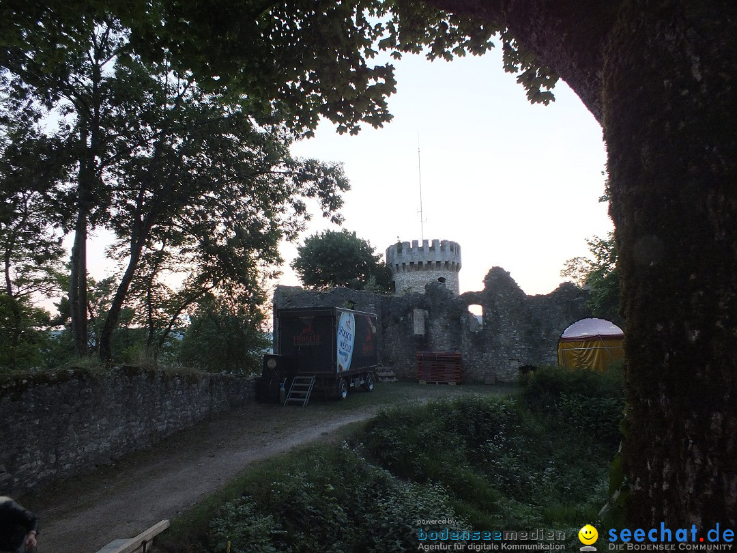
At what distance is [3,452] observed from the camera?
6004 millimetres

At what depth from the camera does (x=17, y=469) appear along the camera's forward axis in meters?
6.16

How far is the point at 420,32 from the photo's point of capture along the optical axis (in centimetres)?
583

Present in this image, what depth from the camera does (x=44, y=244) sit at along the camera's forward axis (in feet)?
35.0

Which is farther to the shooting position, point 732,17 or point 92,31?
point 92,31

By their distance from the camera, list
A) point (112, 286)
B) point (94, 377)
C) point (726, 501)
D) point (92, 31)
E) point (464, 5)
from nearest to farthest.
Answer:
point (726, 501) < point (464, 5) < point (92, 31) < point (94, 377) < point (112, 286)

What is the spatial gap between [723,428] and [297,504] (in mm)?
5454

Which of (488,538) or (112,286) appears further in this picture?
(112,286)

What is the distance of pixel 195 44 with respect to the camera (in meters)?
5.11

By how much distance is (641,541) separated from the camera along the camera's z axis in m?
2.00

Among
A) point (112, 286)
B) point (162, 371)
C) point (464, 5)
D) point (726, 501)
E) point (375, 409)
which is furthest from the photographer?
point (112, 286)

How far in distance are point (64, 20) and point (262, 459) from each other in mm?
7013

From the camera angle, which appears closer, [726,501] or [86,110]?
[726,501]

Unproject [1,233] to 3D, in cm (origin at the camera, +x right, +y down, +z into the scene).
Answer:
(-825, -97, 993)

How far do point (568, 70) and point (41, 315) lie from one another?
18.9 m

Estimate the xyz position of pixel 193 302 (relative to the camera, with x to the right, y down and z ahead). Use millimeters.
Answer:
(-6227, 935, 15711)

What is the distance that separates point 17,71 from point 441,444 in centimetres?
1241

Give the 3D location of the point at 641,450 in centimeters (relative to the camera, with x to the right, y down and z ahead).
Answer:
(127, 81, 205)

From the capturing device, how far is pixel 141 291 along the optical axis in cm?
1495

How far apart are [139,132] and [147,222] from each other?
2274 mm

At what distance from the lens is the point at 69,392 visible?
709 cm

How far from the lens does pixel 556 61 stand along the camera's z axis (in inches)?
124

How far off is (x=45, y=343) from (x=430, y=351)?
15.7 metres
